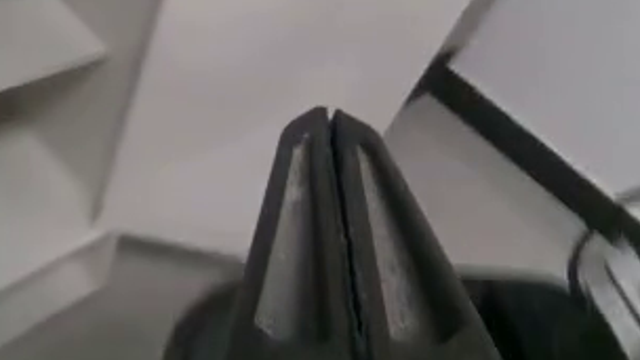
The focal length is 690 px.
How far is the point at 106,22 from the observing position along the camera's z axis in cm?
42.9

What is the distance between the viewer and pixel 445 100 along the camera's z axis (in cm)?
126.1

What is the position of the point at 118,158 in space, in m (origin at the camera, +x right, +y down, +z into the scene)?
(-0.144, -0.015, 0.480)

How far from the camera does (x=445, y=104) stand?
1260 millimetres

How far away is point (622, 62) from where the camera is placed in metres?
1.08

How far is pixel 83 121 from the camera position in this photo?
48.0 centimetres

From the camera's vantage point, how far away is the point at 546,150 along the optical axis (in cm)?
119.7

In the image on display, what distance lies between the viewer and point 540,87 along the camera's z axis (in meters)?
1.17

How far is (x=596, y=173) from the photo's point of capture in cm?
116.6

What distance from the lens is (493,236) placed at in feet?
3.59
